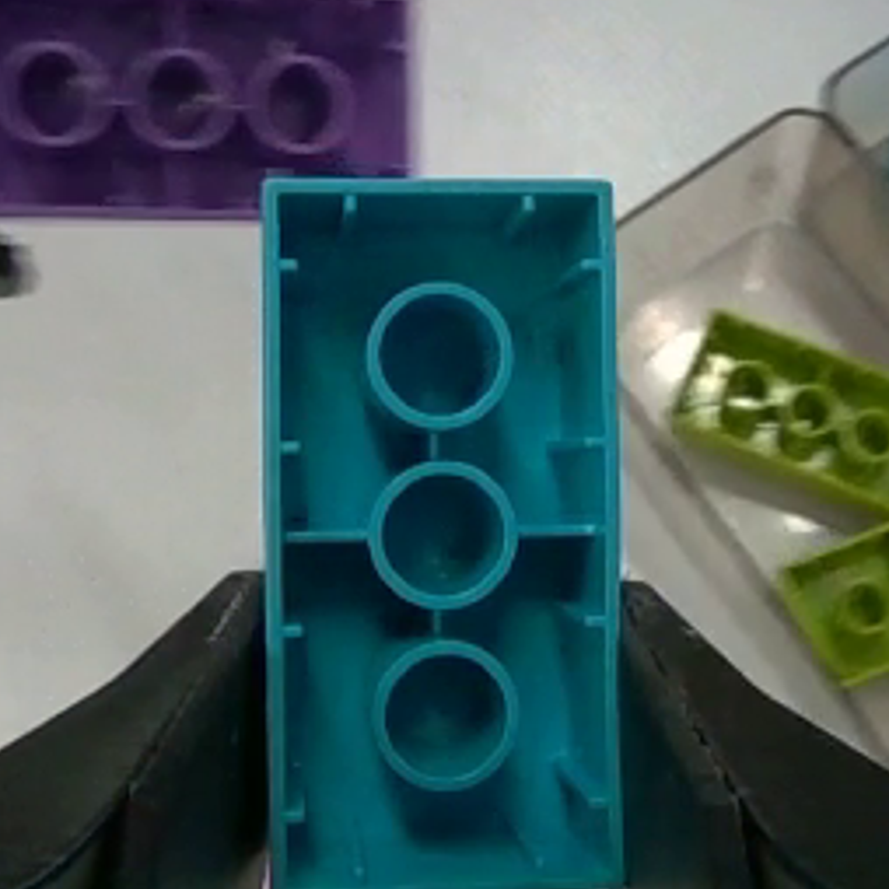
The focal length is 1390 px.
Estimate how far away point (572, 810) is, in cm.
12.4
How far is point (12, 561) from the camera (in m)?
0.381
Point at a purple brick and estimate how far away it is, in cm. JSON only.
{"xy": [92, 89], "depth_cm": 17.3}
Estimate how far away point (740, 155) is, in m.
0.323
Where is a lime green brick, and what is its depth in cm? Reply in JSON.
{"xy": [824, 421], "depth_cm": 33.9}
